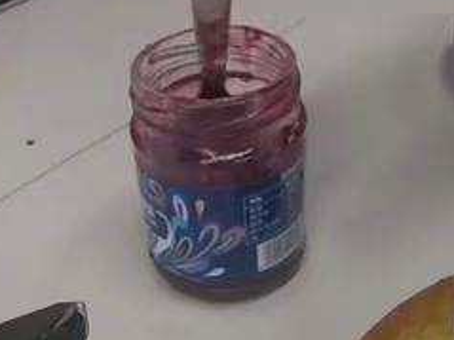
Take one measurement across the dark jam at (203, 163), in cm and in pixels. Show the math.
Real size ~ 5.0 cm
Endpoints: (137, 163), (302, 163)
Size in pixels = 302 - 137 = 165 px
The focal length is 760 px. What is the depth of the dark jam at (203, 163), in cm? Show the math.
Distance from the camera = focal length * real size / size in pixels = 760 * 5.0 / 165 = 23.0 cm
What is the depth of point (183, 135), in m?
0.213
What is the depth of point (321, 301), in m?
0.257
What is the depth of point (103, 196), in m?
0.310
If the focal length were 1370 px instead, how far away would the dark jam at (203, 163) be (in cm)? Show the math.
Distance from the camera = focal length * real size / size in pixels = 1370 * 5.0 / 165 = 41.5 cm
